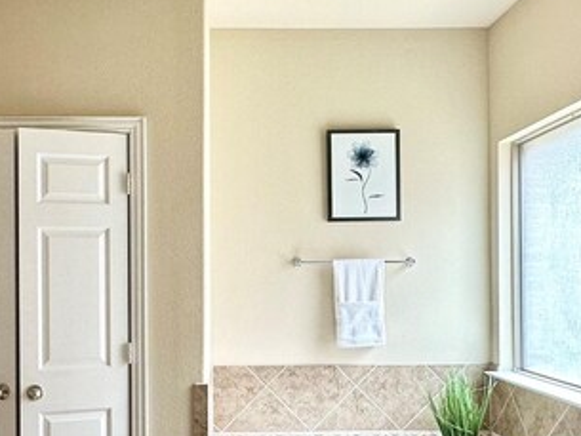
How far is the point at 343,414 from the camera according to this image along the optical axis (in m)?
3.20

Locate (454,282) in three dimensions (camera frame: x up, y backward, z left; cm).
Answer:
(-35, -338, -84)

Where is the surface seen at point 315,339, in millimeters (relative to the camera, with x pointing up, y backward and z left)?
(-634, -3271, -120)

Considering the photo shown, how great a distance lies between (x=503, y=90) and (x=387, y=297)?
1.17 m

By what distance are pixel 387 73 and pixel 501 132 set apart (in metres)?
0.65

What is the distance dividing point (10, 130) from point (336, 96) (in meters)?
1.64

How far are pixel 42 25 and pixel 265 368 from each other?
1906 mm

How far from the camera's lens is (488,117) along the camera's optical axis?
11.4 feet

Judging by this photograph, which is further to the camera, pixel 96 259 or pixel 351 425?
pixel 351 425

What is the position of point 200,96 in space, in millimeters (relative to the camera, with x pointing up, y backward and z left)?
(510, -2744, 388)

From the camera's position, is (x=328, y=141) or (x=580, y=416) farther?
(x=328, y=141)

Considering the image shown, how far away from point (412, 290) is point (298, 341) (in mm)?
648

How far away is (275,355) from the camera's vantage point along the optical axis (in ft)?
10.7

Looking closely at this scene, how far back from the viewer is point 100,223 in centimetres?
259

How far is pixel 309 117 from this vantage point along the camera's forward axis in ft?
11.1

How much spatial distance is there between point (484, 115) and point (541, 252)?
801mm

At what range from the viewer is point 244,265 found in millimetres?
3285

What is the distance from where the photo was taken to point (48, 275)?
8.22ft

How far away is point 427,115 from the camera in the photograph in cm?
345

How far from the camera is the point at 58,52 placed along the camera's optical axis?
270 centimetres

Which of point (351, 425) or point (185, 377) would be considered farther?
point (351, 425)
